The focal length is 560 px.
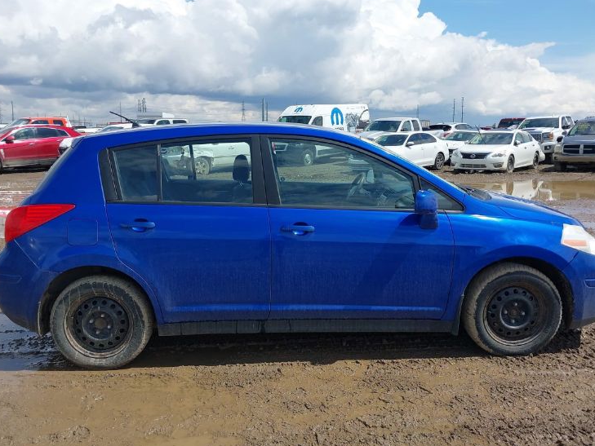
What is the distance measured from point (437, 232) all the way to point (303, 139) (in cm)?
118

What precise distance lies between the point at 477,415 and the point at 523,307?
1087mm

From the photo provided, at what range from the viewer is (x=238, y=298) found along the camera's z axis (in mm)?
4003

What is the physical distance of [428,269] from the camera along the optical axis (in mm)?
4009

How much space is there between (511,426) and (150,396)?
2250 millimetres

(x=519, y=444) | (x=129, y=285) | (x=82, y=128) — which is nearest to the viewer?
(x=519, y=444)

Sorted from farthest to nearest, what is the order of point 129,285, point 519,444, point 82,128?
1. point 82,128
2. point 129,285
3. point 519,444

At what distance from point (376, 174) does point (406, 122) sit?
65.8 ft

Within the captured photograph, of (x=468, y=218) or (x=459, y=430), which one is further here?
(x=468, y=218)

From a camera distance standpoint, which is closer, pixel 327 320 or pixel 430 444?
pixel 430 444

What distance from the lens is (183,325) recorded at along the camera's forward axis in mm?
4085

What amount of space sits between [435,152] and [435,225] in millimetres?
18516

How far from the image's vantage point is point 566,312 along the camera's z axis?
4218mm

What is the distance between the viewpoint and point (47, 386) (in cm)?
387

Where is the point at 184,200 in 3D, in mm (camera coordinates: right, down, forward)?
(-804, -163, 4024)

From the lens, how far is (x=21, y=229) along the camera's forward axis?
394cm

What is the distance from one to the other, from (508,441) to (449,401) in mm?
507

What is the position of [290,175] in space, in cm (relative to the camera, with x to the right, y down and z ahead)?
(-5, -35, 412)

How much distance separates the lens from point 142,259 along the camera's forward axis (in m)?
3.91

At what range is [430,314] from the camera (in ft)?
13.4

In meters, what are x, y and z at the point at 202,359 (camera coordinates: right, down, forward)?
(-0.72, 1.04, 4.29)

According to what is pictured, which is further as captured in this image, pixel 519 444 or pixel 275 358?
pixel 275 358

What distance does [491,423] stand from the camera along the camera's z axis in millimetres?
3330
